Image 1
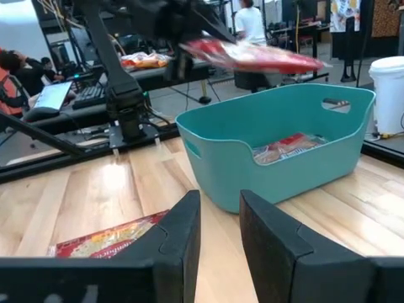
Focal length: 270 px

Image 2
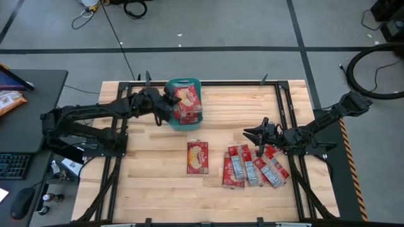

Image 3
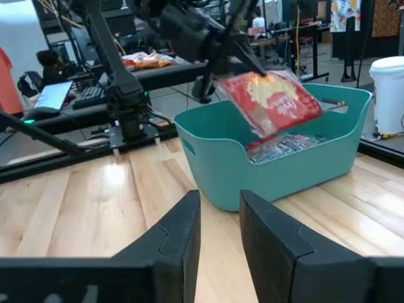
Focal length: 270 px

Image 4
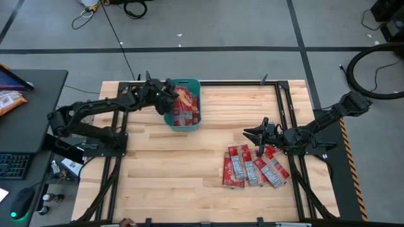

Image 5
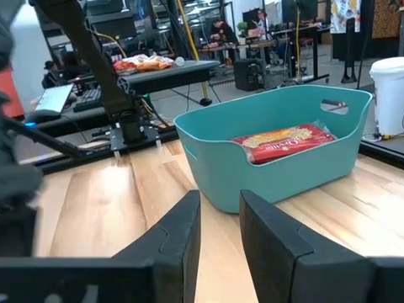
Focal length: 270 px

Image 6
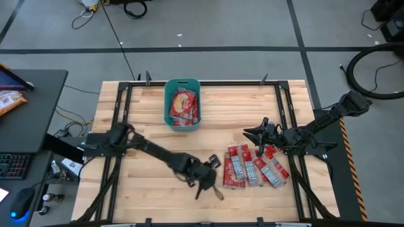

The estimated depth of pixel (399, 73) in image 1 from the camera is 215.9 cm.
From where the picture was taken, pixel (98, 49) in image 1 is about 63.9 cm away.
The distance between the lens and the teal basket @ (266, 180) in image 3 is 35.3 cm.
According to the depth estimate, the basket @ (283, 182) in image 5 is 36.5 cm from the camera.
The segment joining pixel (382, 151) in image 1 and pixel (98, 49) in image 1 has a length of 62.2 cm.
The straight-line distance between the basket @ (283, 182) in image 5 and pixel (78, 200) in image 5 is 37.0 cm.
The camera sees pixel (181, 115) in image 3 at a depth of 46.5 cm.
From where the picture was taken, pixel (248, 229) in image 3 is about 9.2 cm away.
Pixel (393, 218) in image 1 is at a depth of 32.4 cm.
